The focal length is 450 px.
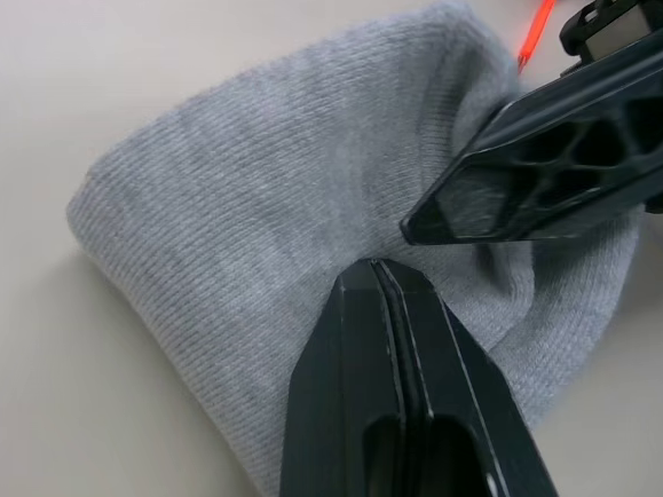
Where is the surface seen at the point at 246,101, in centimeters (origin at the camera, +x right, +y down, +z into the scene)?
(-1.5, -2.6, 7.7)

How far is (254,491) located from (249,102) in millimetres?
67

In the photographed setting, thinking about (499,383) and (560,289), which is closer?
(499,383)

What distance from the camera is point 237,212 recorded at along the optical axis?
7.6 centimetres

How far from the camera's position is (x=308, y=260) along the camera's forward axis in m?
0.084

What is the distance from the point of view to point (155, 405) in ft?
0.258

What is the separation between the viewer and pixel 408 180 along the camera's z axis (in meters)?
0.097

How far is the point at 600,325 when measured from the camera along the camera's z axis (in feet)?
0.308

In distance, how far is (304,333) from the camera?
0.263ft

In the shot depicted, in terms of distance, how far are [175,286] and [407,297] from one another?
3.7 cm

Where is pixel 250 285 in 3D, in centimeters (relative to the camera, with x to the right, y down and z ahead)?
(-1.4, 0.6, 7.5)

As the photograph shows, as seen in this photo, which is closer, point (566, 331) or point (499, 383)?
point (499, 383)

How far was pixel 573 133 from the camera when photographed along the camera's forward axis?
0.258 ft

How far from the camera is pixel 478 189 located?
8.6 centimetres

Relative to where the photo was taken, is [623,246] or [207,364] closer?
[207,364]

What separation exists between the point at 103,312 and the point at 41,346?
1.2 centimetres

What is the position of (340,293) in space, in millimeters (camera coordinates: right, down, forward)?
(1, 7, 74)

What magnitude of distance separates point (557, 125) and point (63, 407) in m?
0.099

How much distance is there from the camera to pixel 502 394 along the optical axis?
62 millimetres

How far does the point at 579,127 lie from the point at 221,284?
0.221ft

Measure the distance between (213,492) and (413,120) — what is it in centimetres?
8.1
